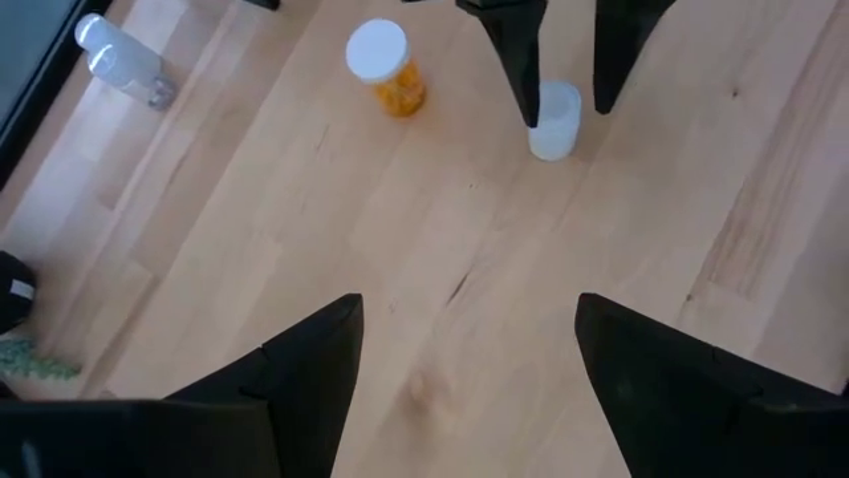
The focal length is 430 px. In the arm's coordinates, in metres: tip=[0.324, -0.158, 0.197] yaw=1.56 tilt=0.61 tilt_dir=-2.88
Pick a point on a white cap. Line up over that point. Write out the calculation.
White cap: pixel (386, 67)
Going straight down, the gripper lands at: (496, 335)
Error right in the picture ~ -0.064 m
Error up in the picture ~ 0.177 m
Picture right, in the arm's axes = (cos(yaw), sin(yaw)) = (cos(1.56), sin(1.56)) = (0.011, 1.000)
Picture up, in the arm's axes = (-sin(yaw), cos(yaw)) = (-1.000, 0.011)
Move = error right * picture right + error up * picture up = -0.064 * (0.011, 1.000) + 0.177 * (-1.000, 0.011) = (-0.178, -0.062) m
Goal = tip + move = (0.324, -0.158) + (-0.178, -0.062) = (0.146, -0.220) m
Length of the move = sqrt((-0.178)**2 + (-0.062)**2) = 0.188 m
Lined up before the move (within 0.02 m)? 0.188 >= 0.02, so no
